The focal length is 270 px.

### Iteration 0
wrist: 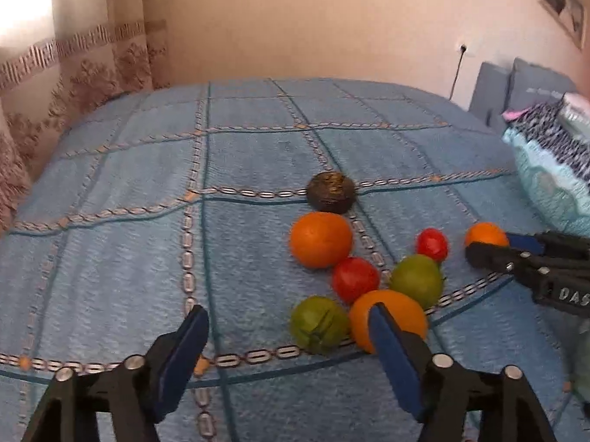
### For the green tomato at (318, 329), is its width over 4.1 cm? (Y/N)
N

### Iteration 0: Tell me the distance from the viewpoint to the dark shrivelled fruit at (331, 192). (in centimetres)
Roughly 19.9 cm


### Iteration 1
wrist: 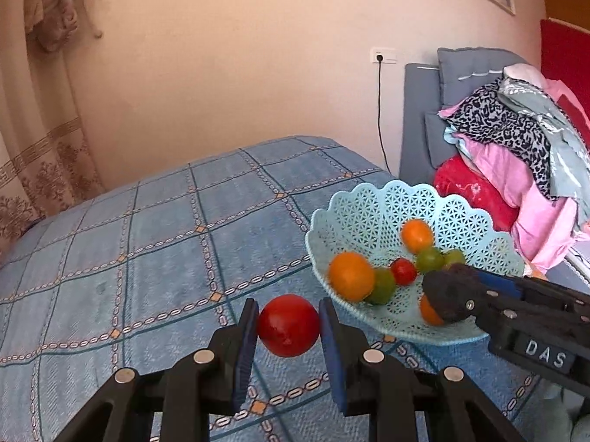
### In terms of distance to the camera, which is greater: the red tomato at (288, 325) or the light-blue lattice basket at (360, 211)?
The light-blue lattice basket

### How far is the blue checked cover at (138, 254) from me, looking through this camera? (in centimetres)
Roughly 33.2 cm

